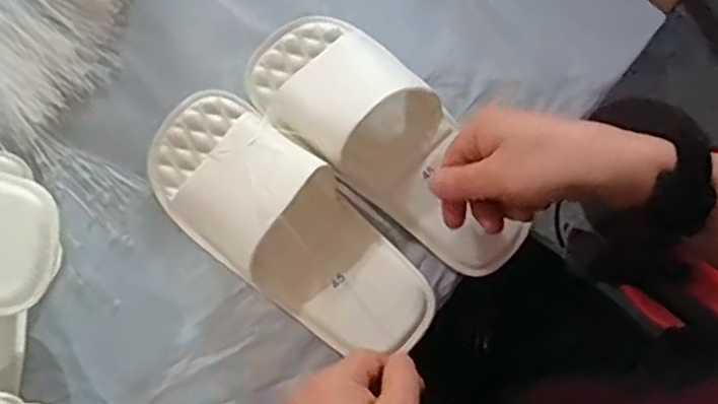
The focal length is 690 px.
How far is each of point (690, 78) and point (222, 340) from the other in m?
1.102

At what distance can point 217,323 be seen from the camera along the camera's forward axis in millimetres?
486

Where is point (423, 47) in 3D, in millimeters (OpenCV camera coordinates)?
(50, -121, 539)

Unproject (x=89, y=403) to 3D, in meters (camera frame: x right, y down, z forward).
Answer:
(-0.183, 0.137, 0.470)

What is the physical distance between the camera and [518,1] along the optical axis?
1.834ft

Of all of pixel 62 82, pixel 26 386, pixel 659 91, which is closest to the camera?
pixel 26 386

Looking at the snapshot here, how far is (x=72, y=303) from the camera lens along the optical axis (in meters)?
0.484

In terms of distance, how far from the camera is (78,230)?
1.623 ft

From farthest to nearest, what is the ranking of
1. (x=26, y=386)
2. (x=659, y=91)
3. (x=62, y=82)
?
(x=659, y=91)
(x=62, y=82)
(x=26, y=386)

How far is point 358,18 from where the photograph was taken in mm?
540

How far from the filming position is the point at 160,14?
0.536 meters

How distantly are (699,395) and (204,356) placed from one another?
1.015 feet

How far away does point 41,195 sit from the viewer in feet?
1.401

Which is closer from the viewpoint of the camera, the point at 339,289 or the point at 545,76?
the point at 339,289

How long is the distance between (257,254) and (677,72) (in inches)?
41.70

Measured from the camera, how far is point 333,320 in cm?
47.5

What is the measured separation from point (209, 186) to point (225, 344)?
0.364 ft

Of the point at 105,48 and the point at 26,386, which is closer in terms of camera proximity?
the point at 26,386

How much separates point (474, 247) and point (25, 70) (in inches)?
13.74

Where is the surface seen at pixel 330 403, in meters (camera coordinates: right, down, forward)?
(-0.016, 0.110, 0.377)

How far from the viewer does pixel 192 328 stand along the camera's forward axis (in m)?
0.484

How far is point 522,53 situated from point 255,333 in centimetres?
29.8

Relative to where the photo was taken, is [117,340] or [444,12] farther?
[444,12]
